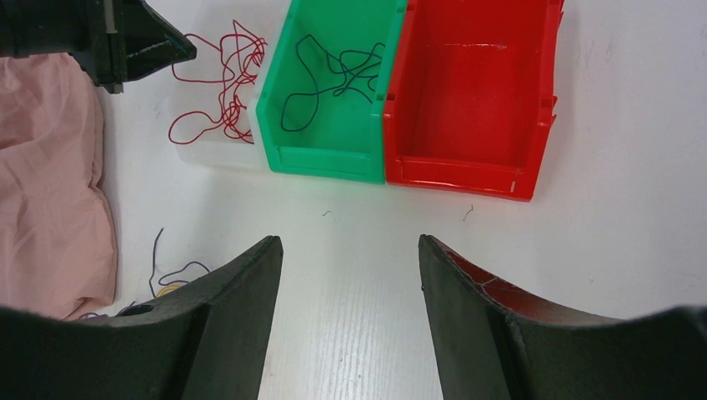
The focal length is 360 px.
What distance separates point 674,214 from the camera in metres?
0.27

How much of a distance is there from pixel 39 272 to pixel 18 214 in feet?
0.33

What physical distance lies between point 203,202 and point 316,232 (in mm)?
151

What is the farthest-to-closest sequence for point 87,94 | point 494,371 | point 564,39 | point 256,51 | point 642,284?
point 87,94, point 256,51, point 564,39, point 642,284, point 494,371

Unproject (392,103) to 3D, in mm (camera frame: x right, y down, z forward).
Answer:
(32, -77, 286)

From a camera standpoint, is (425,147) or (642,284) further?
(425,147)

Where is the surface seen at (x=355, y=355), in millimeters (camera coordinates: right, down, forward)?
(3, 135, 314)

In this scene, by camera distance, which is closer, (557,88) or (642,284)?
(642,284)

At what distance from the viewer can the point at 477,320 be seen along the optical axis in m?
0.08

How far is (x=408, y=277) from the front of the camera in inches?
12.61

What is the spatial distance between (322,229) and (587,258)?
0.23 meters

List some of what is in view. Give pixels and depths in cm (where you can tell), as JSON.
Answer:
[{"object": "red bin", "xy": [459, 171], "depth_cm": 29.0}, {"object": "clear bin", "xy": [217, 155]}, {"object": "dark blue wires", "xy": [333, 70]}]

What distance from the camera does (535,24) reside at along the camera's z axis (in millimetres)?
302

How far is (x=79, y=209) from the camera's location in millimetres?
447

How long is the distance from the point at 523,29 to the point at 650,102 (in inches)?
4.88

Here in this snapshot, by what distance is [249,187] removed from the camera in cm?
40.3

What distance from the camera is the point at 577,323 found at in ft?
0.20

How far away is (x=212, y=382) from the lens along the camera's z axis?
0.08 meters
